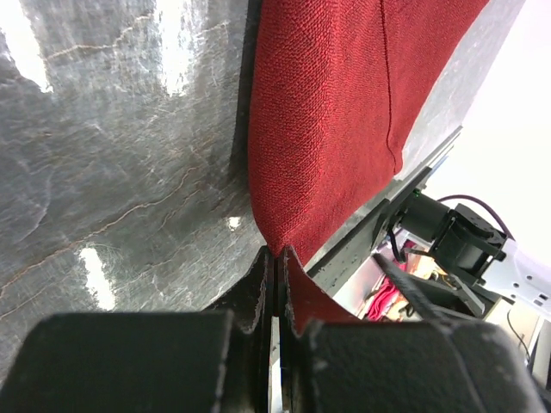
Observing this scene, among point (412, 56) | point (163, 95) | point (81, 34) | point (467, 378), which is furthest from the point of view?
point (412, 56)

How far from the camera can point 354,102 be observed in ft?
0.627

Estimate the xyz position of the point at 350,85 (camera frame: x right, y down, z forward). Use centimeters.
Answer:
(3.7, -6.4, 17.7)

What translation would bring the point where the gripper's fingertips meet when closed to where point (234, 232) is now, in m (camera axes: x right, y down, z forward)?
(-0.021, -0.006, 0.021)

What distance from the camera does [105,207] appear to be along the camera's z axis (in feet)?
0.332

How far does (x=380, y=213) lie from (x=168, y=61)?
0.391 metres

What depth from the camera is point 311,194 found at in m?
0.142

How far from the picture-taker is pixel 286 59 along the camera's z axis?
11.6 cm

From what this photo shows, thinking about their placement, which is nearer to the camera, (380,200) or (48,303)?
(48,303)

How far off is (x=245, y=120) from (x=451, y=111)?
1.532ft

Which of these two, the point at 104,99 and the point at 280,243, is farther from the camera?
the point at 280,243

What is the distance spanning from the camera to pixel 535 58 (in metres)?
0.577

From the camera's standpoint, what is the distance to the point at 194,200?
13.2 cm

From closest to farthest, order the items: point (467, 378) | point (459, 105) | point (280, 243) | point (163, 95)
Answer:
point (467, 378)
point (163, 95)
point (280, 243)
point (459, 105)

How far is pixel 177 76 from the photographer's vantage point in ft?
0.321

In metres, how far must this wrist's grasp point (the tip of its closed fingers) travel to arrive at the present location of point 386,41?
0.130

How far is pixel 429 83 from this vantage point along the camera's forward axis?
0.898 feet

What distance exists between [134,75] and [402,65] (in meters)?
0.185

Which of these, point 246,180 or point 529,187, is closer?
point 246,180

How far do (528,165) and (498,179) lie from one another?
6.0 centimetres

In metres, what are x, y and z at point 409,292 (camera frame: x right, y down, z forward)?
(0.071, 0.047, 0.186)

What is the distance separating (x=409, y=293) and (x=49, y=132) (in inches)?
6.95

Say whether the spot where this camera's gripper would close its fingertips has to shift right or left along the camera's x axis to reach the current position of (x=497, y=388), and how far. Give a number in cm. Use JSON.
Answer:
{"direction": "right", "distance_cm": 2.1}

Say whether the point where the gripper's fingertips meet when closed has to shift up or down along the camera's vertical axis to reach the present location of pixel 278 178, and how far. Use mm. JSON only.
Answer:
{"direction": "up", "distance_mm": 30}

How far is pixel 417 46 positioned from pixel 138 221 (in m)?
0.210

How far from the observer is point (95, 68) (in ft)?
0.259

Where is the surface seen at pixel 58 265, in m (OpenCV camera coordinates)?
(-0.065, 0.017, 0.098)
